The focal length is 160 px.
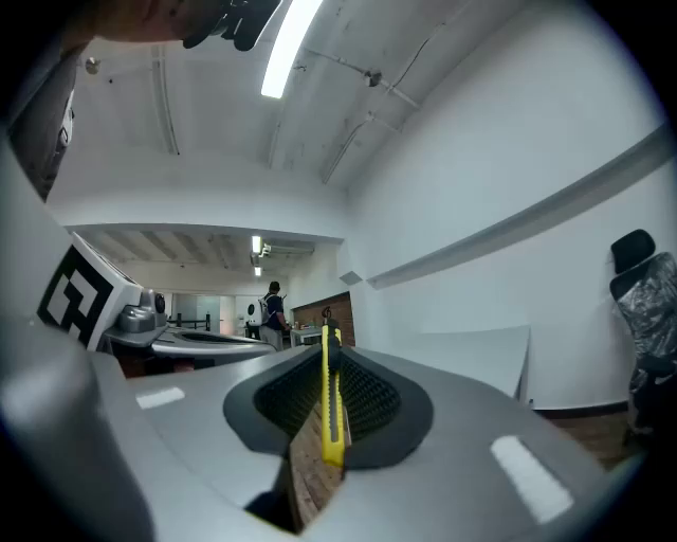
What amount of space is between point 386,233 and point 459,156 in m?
1.091

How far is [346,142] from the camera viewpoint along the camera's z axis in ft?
5.773

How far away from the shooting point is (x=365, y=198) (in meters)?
2.205

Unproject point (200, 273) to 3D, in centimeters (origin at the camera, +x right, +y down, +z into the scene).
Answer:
(-612.8, 23.4, 590.0)

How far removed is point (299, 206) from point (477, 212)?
81.25 inches

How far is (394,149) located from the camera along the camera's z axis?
1.640 meters

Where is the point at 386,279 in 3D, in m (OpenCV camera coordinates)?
(0.653, 0.152, 2.039)

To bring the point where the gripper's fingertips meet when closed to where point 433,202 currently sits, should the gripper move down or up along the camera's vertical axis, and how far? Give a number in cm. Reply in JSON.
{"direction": "up", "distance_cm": 65.0}

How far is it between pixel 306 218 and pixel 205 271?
6.787 meters

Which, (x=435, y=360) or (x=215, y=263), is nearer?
(x=435, y=360)

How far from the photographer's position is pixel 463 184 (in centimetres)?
98.5

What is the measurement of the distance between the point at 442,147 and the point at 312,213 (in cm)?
177.6

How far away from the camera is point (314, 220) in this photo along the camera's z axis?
223.0 centimetres

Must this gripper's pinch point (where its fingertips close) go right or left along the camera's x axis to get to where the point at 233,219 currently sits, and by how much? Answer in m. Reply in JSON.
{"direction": "left", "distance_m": 1.262}

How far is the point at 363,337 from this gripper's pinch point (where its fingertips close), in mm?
2263

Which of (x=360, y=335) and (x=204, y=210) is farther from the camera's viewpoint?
(x=360, y=335)

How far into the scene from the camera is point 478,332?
0.989m

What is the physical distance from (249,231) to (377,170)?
74.01 inches

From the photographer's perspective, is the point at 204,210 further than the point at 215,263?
No

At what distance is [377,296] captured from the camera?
2.189 meters

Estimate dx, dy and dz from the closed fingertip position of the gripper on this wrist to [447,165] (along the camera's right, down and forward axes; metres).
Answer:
(0.973, -0.948, 0.976)

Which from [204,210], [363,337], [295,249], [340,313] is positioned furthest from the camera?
[295,249]

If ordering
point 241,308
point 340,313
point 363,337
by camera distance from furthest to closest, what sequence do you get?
1. point 241,308
2. point 340,313
3. point 363,337

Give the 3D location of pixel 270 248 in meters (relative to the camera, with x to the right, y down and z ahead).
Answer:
(-1.718, -0.522, 3.927)

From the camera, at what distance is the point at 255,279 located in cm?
660.8

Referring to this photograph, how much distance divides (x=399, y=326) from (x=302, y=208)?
2.057 m

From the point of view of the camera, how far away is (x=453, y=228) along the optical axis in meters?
1.106
